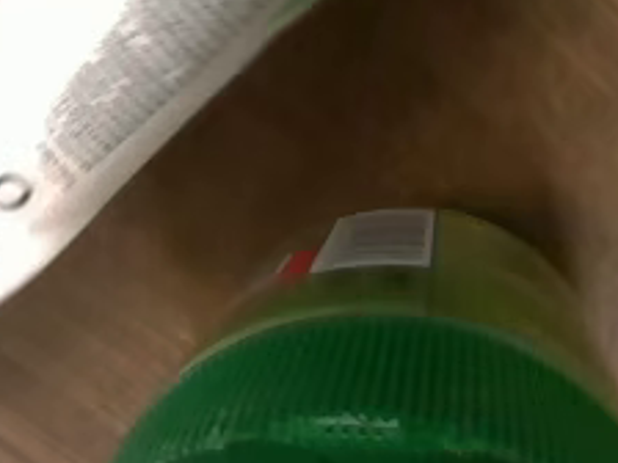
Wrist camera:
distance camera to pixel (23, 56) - 117 millimetres
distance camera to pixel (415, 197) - 157 millimetres
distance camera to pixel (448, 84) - 153 millimetres
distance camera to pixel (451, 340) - 83 millimetres
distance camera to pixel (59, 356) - 167 millimetres
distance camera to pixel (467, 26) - 151 millimetres
